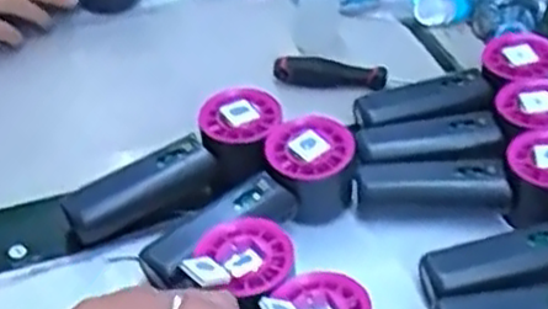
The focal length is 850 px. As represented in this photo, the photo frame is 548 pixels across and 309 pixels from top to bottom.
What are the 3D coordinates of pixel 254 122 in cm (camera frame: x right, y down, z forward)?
(-1.3, -2.2, 57.9)

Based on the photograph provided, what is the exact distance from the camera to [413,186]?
1.885ft

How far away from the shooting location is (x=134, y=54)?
73.6cm

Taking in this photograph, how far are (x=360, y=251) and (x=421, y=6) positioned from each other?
0.998ft

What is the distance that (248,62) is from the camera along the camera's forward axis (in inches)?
27.84

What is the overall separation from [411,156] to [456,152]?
0.031 m

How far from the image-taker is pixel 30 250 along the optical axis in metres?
0.558

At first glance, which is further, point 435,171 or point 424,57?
point 424,57

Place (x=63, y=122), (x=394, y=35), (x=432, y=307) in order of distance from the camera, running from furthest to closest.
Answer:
(x=394, y=35) → (x=63, y=122) → (x=432, y=307)

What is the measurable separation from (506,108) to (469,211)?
8.3 cm

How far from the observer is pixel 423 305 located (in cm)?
51.4

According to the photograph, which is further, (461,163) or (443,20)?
(443,20)

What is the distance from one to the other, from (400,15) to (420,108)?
0.565 ft

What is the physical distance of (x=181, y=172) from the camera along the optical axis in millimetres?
574

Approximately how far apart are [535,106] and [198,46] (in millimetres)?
292

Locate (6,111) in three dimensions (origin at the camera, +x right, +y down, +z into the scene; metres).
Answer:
(-0.210, -0.034, 0.681)

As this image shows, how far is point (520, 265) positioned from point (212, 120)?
22.5cm

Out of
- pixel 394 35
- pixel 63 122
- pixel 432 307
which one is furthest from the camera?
pixel 394 35

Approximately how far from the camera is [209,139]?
574mm

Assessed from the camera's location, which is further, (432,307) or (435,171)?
(435,171)

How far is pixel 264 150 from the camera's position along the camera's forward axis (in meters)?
0.560

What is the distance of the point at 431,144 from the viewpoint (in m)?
0.598

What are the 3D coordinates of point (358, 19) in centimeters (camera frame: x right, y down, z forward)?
(7.6, -12.2, 76.6)
